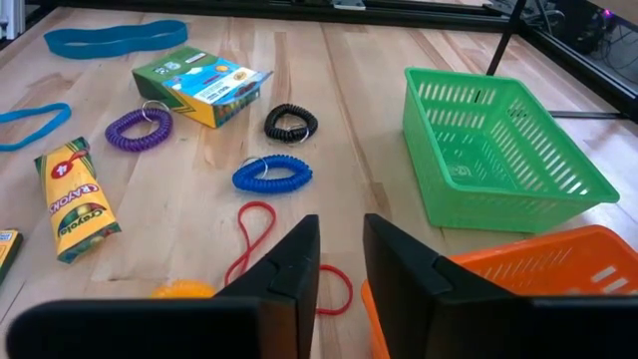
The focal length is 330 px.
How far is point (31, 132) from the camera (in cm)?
27.1
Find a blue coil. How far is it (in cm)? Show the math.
Pixel: (280, 161)
Edge pixels: (234, 174), (311, 174)
Apparent size = 311 - 234 = 77 px
Actual size ~ 5.9 cm
Distance from the camera = focal length * actual size / apparent size = 330 * 5.9 / 77 = 25.3 cm
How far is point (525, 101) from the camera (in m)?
0.285
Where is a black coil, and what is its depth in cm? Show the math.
Pixel: (293, 135)
Edge pixels: (267, 116), (314, 131)
Apparent size = sqrt((314 - 267)**2 + (131 - 116)**2) = 49 px
Actual size ~ 4.7 cm
Distance from the camera = focal length * actual size / apparent size = 330 * 4.7 / 49 = 31.7 cm
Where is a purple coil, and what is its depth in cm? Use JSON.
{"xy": [134, 145], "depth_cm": 26.3}
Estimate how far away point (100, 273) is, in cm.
19.2
